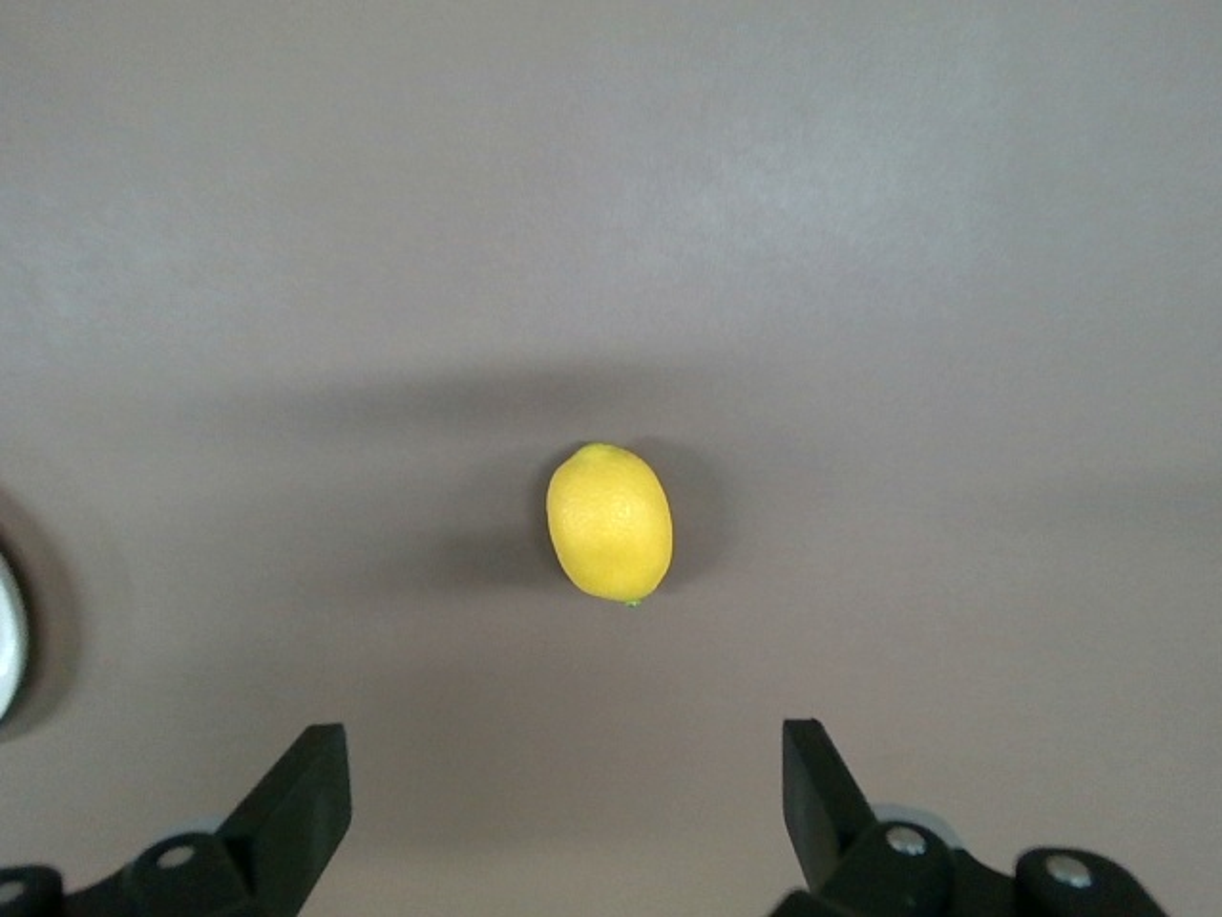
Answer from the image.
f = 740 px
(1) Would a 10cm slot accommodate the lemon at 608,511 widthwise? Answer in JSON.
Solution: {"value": true}
